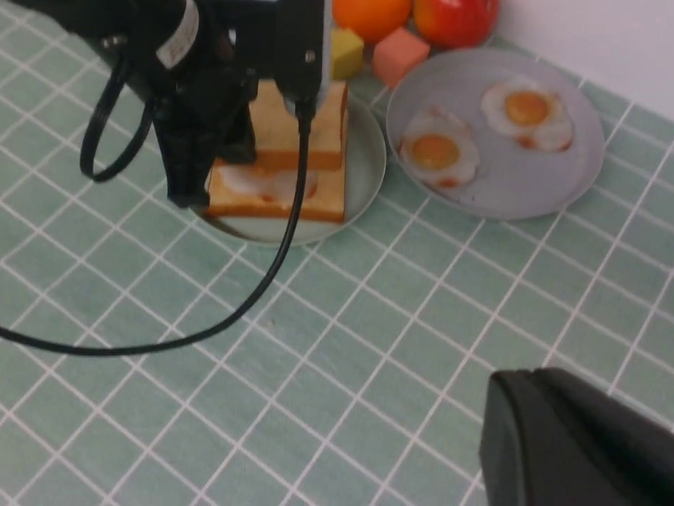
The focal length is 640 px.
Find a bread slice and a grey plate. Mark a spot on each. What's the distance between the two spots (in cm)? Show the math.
Bread slice: pixel (276, 125), depth ≈ 50.7 cm
Grey plate: pixel (529, 184), depth ≈ 55.0 cm
Difference across the image ≈ 22.1 cm
Depth difference = 55.0 - 50.7 = 4.3 cm
Distance = √(difference across the image² + depth difference²) = √(22.1² + 4.3²) = 22.5 cm
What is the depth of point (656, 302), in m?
0.500
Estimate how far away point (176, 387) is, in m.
0.471
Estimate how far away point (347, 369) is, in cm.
47.7
